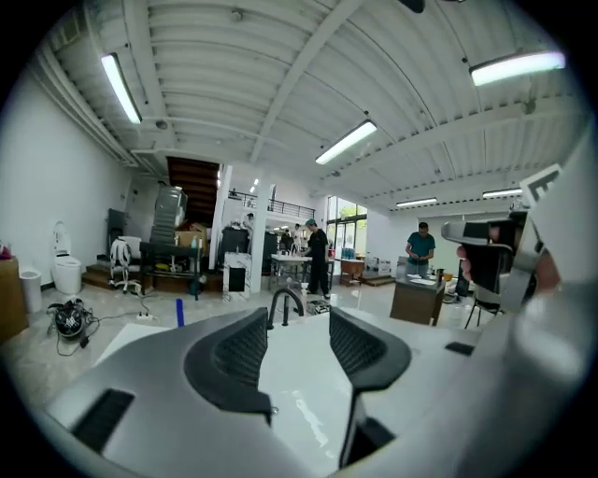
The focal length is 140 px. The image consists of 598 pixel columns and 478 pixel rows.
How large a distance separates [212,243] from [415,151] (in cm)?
434.9

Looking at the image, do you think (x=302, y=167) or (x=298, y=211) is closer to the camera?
(x=302, y=167)

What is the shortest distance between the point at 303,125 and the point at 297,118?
170 mm

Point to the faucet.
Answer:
(285,304)

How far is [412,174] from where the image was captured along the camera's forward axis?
2557 millimetres

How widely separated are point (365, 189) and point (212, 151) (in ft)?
13.406

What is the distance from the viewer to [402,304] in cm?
128.2

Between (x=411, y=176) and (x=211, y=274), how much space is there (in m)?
4.950

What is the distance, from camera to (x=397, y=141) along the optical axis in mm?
1765

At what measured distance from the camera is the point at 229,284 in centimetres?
221.9

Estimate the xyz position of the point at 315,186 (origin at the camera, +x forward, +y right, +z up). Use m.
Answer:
(3.609, 0.502, 1.401)

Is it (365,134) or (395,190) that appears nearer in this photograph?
(365,134)

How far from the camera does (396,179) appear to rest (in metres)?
2.982

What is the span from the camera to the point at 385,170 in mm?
2712

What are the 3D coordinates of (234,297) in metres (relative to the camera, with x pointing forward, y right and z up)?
(2.239, -1.087, -1.027)

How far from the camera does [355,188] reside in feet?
12.778

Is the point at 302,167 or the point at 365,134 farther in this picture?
the point at 302,167

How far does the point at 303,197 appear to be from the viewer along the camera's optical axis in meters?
6.941
